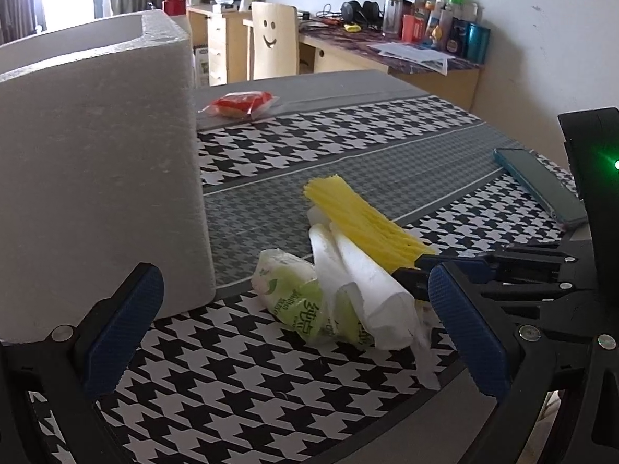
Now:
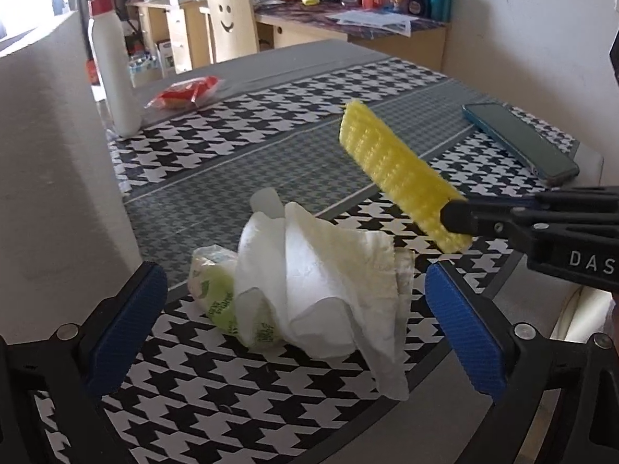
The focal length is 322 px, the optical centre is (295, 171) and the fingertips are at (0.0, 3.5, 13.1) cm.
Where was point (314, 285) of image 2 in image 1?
[381, 287]
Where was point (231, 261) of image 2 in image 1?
[298, 264]
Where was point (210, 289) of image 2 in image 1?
[277, 287]
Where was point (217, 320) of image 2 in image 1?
[283, 315]
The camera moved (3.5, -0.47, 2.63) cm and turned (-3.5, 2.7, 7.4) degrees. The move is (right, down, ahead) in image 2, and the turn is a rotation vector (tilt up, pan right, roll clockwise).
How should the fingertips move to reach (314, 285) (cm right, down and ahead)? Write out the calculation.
Match in image 1: (381, 287)
Lens distortion: too large to triangulate
Estimated depth: about 11.7 cm
Right of the camera: about 0.7 cm
Down from the camera: about 4.3 cm
Offset = (right, down, depth) - fingertips = (0.7, 4.3, 11.7) - (0.0, 3.5, 13.1) = (0.7, 0.8, -1.4) cm
Between the fingers? yes
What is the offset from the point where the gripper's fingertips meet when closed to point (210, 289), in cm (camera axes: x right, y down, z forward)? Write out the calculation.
Match in image 1: (277, 287)
Lens distortion: too large to triangulate
Estimated depth: about 15.9 cm
Right of the camera: about -4.5 cm
Down from the camera: about 6.3 cm
Offset = (right, down, depth) - fingertips = (-4.5, 6.3, 15.9) - (0.0, 3.5, 13.1) = (-4.5, 2.8, 2.8) cm
Between the fingers? no
